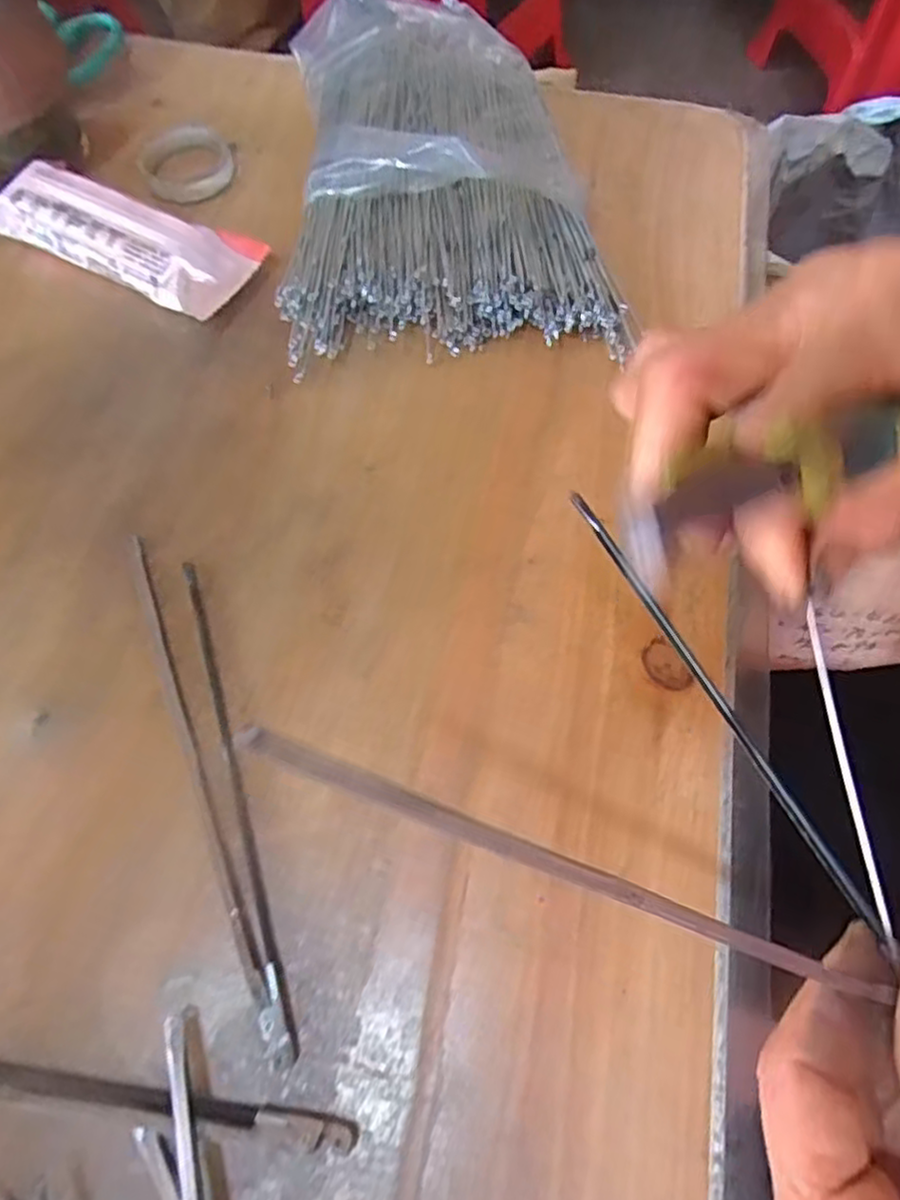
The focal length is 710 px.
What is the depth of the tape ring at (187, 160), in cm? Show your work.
Edges: (139, 165), (236, 165)
Real size: about 5.0 cm
Apparent size = 236 - 139 = 97 px
Distance = focal length * real size / apparent size = 710 * 5.0 / 97 = 36.6 cm
